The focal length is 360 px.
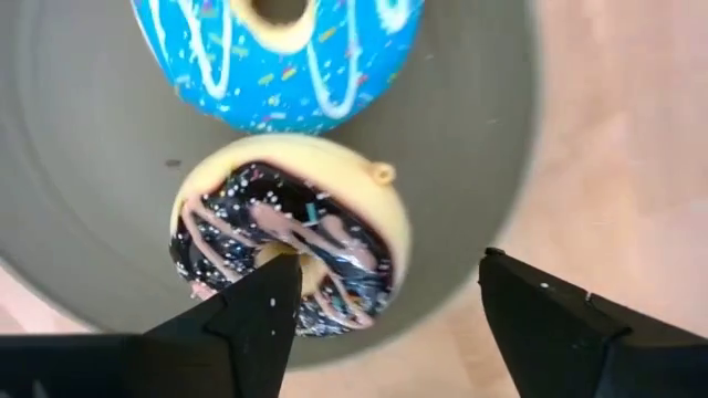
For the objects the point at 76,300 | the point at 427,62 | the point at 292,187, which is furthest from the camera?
the point at 76,300

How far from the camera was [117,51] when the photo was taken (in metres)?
0.123

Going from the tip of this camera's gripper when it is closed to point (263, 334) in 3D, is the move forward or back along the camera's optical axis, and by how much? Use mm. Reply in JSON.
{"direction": "back", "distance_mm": 35}

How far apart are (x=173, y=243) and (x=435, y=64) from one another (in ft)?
0.353

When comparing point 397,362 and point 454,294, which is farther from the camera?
point 397,362

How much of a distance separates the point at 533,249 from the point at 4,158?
210 millimetres

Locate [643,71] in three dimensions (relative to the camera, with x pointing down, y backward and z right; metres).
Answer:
(-0.047, -0.128, 0.105)

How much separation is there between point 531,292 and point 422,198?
0.209 ft

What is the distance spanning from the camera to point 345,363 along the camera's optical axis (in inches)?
6.89

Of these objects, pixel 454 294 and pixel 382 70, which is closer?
pixel 382 70

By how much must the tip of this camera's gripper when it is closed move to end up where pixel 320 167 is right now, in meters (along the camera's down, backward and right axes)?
(-0.028, 0.006, -0.020)

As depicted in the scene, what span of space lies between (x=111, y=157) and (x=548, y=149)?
168 millimetres

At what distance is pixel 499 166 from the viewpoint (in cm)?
13.3

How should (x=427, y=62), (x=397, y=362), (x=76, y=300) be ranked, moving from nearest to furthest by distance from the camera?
(x=427, y=62)
(x=76, y=300)
(x=397, y=362)

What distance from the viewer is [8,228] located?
0.447 feet

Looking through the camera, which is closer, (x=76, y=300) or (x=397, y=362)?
(x=76, y=300)

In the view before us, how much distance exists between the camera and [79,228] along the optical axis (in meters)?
0.138

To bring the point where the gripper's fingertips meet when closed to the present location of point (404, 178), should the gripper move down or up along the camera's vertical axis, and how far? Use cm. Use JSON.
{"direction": "up", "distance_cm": 2.7}

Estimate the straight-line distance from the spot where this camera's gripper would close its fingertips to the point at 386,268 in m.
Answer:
0.004

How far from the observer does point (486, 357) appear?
0.177m

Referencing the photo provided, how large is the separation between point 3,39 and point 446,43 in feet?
0.489

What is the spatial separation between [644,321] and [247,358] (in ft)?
0.236

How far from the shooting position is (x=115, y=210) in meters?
0.138

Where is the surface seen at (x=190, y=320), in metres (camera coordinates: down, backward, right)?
(0.021, -0.063, -0.029)

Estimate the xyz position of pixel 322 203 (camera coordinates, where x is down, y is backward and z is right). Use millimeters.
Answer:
(1, -101, -9)

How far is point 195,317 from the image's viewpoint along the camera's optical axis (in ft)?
0.210

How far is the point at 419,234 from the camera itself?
141 mm
